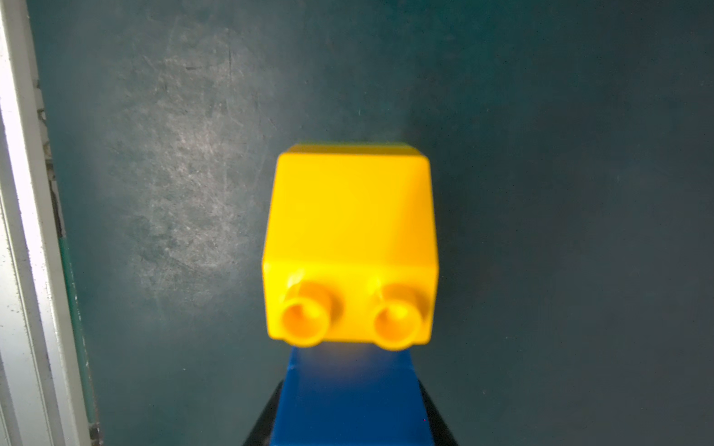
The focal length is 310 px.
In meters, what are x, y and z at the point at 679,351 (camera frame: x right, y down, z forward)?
(0.220, 0.083, 0.225)

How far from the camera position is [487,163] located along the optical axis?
175 mm

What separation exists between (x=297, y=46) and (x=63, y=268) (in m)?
0.183

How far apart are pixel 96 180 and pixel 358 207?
0.164 meters

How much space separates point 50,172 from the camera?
0.158 meters

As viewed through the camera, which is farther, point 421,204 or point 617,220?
point 617,220

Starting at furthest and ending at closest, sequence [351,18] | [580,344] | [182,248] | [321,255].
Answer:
[580,344]
[182,248]
[351,18]
[321,255]

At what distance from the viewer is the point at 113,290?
17.7 cm

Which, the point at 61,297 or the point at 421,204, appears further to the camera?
the point at 61,297

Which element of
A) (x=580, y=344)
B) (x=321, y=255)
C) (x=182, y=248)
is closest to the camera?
(x=321, y=255)

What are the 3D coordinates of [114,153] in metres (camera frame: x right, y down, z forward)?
(-0.130, -0.035, 0.155)

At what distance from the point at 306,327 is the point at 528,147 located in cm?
15.8

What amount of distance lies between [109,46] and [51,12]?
1.09 inches

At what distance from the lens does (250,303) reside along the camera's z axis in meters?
0.187

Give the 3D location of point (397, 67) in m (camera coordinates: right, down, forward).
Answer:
(0.020, -0.073, 0.156)

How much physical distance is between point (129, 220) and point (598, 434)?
354 mm

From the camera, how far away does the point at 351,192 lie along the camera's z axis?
0.270ft

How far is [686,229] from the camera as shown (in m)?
0.197

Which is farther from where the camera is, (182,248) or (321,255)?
(182,248)

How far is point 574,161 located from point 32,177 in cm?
29.7

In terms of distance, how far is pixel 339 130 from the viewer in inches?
6.37

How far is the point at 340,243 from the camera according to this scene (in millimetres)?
75

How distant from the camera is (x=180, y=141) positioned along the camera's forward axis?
15.6cm
